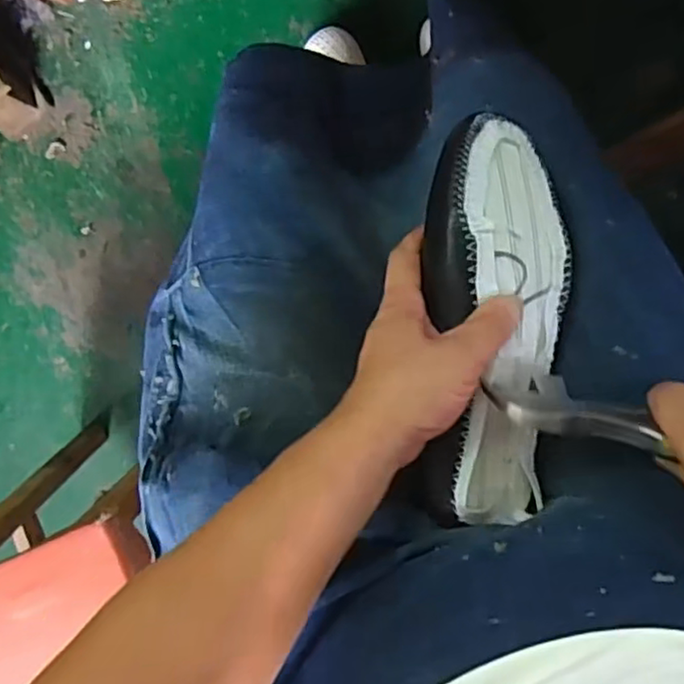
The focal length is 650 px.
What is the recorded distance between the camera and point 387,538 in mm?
394

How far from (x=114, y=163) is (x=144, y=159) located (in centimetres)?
5.5

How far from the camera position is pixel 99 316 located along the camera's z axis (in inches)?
42.53

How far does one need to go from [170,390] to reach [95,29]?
33.17 inches

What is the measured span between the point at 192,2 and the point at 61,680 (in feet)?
3.303

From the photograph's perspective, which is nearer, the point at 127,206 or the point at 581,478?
the point at 581,478

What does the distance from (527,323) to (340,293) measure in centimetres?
13.7

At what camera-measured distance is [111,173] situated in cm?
106.1

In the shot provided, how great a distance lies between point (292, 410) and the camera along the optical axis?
0.431m

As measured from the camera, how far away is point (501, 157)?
388 mm

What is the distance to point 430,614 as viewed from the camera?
0.320 m

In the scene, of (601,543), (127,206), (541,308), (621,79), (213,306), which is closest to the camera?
(601,543)

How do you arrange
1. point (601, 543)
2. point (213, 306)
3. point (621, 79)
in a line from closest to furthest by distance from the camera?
1. point (601, 543)
2. point (213, 306)
3. point (621, 79)

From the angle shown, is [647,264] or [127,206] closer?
[647,264]

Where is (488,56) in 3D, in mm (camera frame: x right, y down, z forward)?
(103, -201, 447)

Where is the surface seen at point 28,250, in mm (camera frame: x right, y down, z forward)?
(-528, -155, 1088)

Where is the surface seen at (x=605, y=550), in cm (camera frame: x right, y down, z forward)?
(12.5, 9.8, 31.0)

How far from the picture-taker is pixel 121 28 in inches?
40.78

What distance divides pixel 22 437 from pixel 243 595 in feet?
3.178

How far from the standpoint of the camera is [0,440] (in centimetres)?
114.1

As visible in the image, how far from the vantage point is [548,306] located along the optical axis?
1.282 feet

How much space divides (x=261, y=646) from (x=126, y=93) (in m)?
0.970

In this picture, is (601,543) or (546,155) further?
(546,155)
